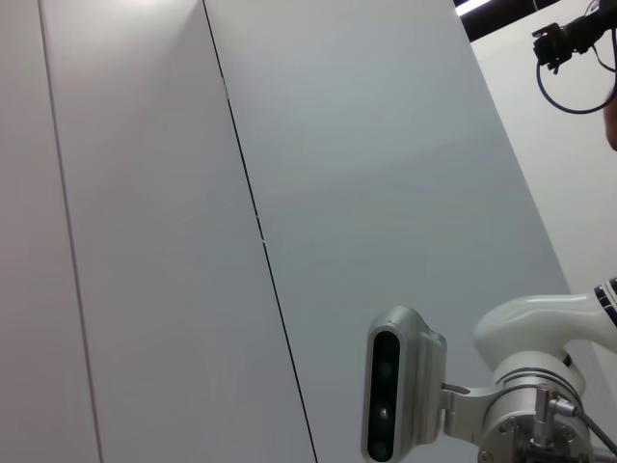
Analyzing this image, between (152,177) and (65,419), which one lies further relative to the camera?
(152,177)

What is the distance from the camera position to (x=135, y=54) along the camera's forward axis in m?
0.777

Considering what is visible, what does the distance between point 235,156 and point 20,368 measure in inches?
21.17

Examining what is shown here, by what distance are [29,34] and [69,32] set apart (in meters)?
0.068

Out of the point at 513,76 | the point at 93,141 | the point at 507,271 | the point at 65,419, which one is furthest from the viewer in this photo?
the point at 513,76

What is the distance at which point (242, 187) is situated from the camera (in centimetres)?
91.4

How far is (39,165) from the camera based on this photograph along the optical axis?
554 mm

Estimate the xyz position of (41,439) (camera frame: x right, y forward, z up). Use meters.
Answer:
(-0.197, 0.450, -0.156)

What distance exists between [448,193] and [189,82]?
0.415 meters

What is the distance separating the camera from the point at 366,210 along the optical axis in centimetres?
86.1

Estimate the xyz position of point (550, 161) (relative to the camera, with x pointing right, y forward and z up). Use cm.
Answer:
(75.6, 180.0, 22.1)

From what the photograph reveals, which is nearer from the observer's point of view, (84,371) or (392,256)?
(84,371)

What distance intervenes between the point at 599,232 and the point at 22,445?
1.692 m

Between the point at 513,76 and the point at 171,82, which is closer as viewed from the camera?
the point at 171,82

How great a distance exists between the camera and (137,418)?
552 mm

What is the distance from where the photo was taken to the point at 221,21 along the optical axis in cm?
99.0

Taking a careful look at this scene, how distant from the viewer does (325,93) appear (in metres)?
0.906

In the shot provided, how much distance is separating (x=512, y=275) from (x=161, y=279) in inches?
18.04

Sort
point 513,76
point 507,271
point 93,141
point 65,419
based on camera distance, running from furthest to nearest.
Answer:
1. point 513,76
2. point 507,271
3. point 93,141
4. point 65,419

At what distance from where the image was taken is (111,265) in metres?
0.594

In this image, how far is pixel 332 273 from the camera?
0.863 meters

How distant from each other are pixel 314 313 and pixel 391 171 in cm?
23.7

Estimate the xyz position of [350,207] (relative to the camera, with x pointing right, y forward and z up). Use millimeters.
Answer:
(72, 869, 39)
